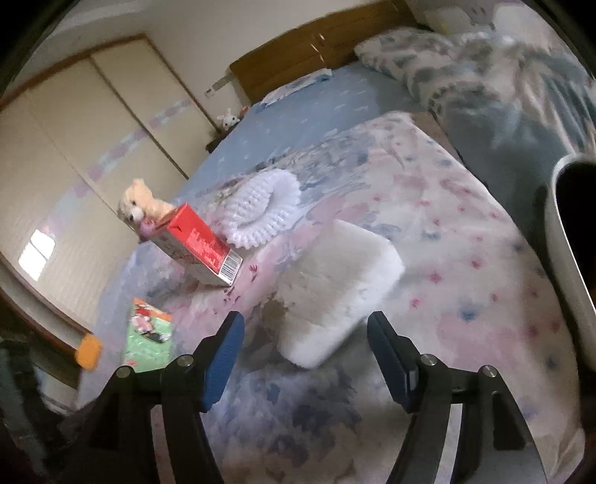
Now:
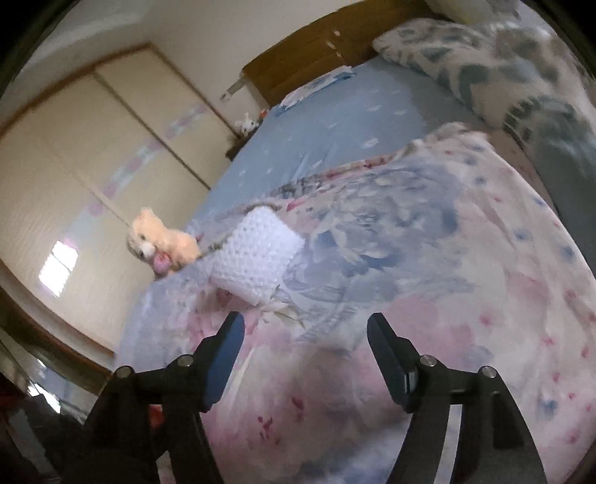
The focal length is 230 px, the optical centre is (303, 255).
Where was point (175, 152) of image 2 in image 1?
[158, 142]
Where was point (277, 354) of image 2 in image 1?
[242, 246]
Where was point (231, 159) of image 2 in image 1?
[210, 151]
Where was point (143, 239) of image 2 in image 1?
[134, 204]
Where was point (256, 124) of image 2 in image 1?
[237, 119]
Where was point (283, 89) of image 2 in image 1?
[265, 88]
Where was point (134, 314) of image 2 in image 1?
[117, 276]
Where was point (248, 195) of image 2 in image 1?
[226, 176]
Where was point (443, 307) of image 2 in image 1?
[348, 196]
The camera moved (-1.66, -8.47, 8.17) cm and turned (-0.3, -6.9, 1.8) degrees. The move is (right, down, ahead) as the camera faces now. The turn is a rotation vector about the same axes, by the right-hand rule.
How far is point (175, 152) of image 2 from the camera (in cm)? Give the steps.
Same point in image 1: (158, 142)
Lens distortion: too large to triangulate
Depth by eye ≈ 155.4 cm
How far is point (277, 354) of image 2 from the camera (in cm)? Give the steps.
Same point in image 1: (242, 246)
Lens distortion: too large to triangulate
Depth by eye ≈ 16.2 cm
